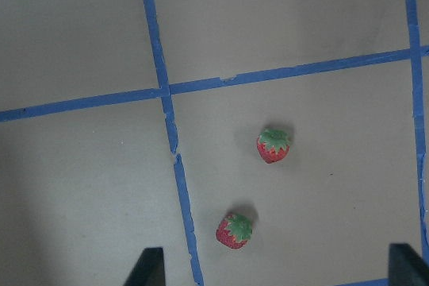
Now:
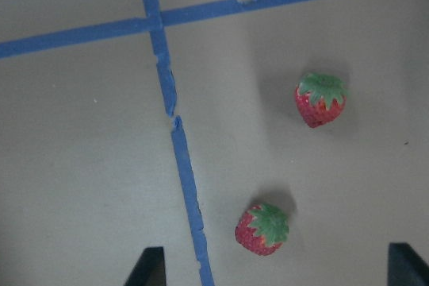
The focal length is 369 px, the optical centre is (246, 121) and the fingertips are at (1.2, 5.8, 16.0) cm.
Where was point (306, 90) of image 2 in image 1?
[263, 141]
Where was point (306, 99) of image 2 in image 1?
[263, 147]
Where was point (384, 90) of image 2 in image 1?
[316, 139]
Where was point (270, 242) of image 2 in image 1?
[239, 239]
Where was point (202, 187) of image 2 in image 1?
[194, 202]
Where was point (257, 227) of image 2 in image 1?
[230, 230]
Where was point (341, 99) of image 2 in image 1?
[285, 147]
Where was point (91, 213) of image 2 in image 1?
[115, 220]
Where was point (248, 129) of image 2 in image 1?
[226, 163]
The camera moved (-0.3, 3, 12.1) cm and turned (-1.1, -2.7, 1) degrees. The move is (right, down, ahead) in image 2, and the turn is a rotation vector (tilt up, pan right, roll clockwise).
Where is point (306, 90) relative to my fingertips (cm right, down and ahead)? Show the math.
Same point in image 1: (263, 141)
Lens distortion: small
Corrected for the turn = (263, 141) rotated by (1.1, 2.7, -1) degrees = (281, 134)
Shift in y = 134 - 90 = 44 px
Pixels from centre = 134 - 121 = 13 px
Depth = (focal length * move down - pixels from centre * move ahead) / shift = (369 * 3 - 13 * 12.1) / 44 = (1107 - 157.3) / 44 = 949.7 / 44 = 21.6 cm
Right of the camera = (x - centre x) * depth / focal length = (306 - 246) * 21.6 / 369 = 3.5 cm
Down from the camera = (y - centre y) * depth / focal length = (90 - 121) * 21.6 / 369 = -1.8 cm
Offset = (right, down, depth) - fingertips = (3.5, -1.8, 21.6) - (1.2, 5.8, 16.0) = (2.3, -7.6, 5.6) cm
Between the fingers? no
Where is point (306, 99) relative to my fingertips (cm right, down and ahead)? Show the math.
Same point in image 1: (263, 147)
Lens distortion: small
Corrected for the turn = (263, 147) rotated by (1.1, 2.7, -1) degrees = (281, 140)
Shift in y = 140 - 99 = 41 px
Pixels from centre = 140 - 121 = 19 px
Depth = (focal length * move down - pixels from centre * move ahead) / shift = (369 * 3 - 19 * 12.1) / 41 = (1107 - 229.9) / 41 = 877.1 / 41 = 21.4 cm
Right of the camera = (x - centre x) * depth / focal length = (306 - 246) * 21.4 / 369 = 3.5 cm
Down from the camera = (y - centre y) * depth / focal length = (99 - 121) * 21.4 / 369 = -1.3 cm
Offset = (right, down, depth) - fingertips = (3.5, -1.3, 21.4) - (1.2, 5.8, 16.0) = (2.3, -7.1, 5.4) cm
Between the fingers? no
